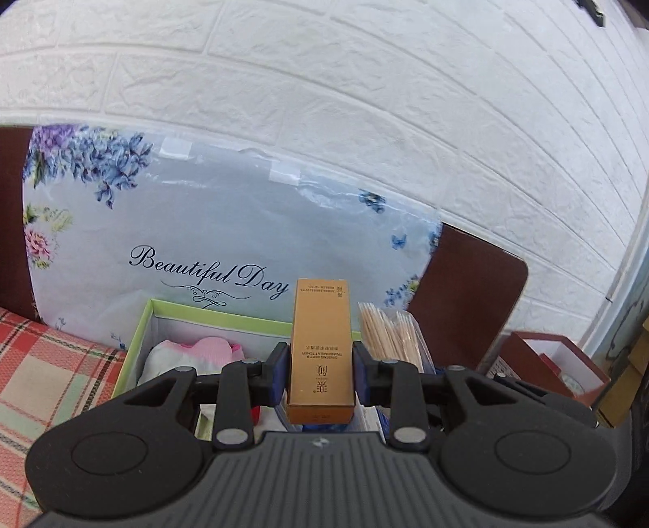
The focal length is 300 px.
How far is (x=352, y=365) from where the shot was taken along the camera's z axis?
135mm

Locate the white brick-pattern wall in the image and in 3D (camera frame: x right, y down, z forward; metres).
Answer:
(365, 102), at (0.046, -0.176, 0.269)

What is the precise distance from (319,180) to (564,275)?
1.719ft

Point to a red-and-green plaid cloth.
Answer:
[45, 378]

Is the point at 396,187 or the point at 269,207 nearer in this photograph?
the point at 269,207

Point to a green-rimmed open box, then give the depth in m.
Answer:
(211, 315), 0.301 m

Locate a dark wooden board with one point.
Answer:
(10, 211)

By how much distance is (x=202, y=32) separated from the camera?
20.5 cm

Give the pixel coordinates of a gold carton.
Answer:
[321, 345]

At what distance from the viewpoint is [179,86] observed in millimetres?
227

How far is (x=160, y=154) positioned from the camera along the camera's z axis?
23.4 centimetres

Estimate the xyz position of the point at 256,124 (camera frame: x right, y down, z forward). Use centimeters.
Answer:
(-6.2, -14.5, 26.2)

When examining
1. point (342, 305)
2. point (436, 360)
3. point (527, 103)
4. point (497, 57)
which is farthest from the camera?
point (436, 360)

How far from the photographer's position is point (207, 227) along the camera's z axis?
0.274 meters

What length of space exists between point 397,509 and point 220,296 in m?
0.296

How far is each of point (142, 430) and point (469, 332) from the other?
45.2 centimetres

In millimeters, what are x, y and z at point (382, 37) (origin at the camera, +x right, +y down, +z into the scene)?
(65, -245, 236)

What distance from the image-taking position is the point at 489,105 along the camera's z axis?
0.941ft

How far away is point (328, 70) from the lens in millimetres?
248

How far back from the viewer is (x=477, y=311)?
39.9 cm

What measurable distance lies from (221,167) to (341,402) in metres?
0.224

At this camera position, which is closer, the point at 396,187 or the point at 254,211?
the point at 254,211
